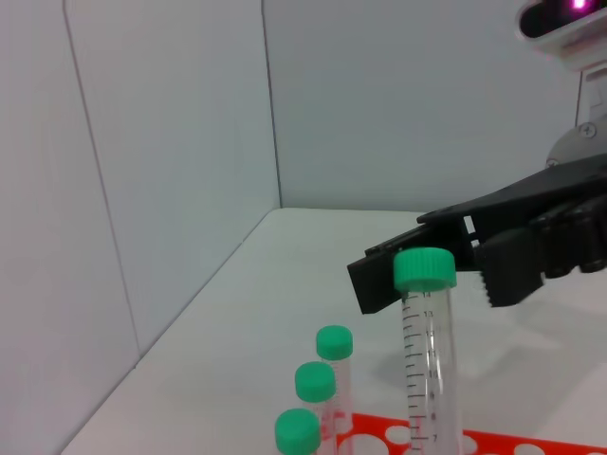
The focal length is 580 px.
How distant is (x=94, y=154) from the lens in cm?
42.6

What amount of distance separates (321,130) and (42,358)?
18.41 inches

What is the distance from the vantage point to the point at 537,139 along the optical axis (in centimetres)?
68.9

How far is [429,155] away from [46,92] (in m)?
0.484

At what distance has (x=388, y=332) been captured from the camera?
529 millimetres

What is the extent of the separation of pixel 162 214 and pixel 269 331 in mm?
146

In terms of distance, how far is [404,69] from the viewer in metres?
0.694

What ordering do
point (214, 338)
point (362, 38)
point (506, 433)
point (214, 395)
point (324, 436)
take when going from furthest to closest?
point (362, 38), point (214, 338), point (214, 395), point (506, 433), point (324, 436)

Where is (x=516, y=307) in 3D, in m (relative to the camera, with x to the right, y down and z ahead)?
(0.208, 0.074, 0.553)

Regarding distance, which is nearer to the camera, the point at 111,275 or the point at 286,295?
the point at 111,275

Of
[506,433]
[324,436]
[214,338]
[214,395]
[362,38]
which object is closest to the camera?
[324,436]

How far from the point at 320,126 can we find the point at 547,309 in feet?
1.175

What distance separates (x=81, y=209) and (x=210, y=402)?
178mm

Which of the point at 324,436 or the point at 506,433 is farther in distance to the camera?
the point at 506,433

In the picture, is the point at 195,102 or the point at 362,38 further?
the point at 362,38

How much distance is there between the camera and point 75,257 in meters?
0.416

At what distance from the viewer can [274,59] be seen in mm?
731

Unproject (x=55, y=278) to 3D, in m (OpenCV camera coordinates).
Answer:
(-0.165, 0.033, 0.398)

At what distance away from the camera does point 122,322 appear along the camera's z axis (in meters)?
0.480

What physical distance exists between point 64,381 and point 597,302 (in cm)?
47.1

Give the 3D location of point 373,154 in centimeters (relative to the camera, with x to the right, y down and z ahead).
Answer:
(9.9, -9.9, 75.0)

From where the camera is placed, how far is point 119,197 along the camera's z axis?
1.505ft

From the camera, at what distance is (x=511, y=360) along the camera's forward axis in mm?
481
